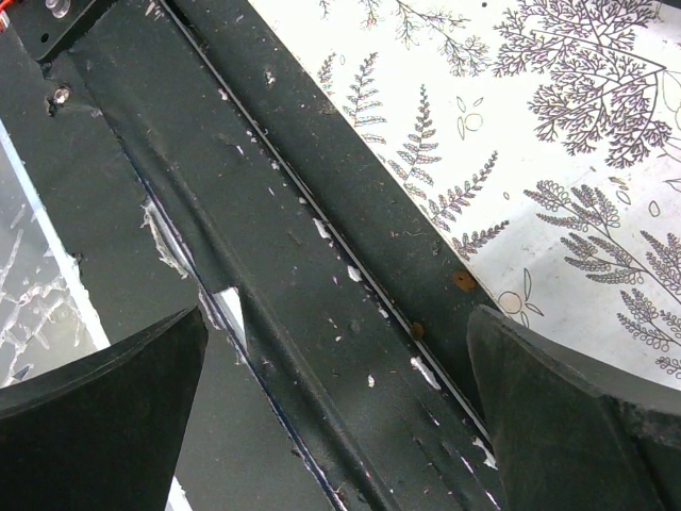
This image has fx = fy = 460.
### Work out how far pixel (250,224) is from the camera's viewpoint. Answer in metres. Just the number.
0.210

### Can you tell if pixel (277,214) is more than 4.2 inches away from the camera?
yes

